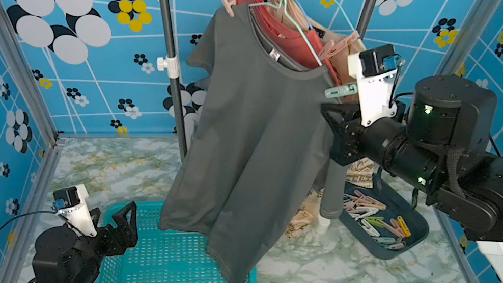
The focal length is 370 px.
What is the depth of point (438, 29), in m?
0.980
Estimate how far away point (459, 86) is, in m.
0.373
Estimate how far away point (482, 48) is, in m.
0.939
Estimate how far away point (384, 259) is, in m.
0.949
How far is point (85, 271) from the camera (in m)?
0.596
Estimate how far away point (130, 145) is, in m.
1.233
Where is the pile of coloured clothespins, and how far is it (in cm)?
(392, 233), 99.9 cm
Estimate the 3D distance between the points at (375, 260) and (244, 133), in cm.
50.0
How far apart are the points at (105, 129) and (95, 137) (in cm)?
4.5
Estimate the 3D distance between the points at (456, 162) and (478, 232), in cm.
7.2
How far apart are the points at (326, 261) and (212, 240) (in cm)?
29.7
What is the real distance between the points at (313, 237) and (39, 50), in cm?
90.0
